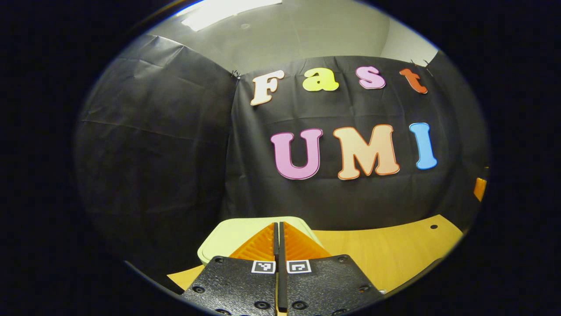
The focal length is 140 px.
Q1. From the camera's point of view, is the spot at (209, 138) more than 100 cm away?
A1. No.

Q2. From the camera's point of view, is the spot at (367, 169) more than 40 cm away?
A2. Yes.

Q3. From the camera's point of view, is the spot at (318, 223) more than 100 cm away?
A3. No.

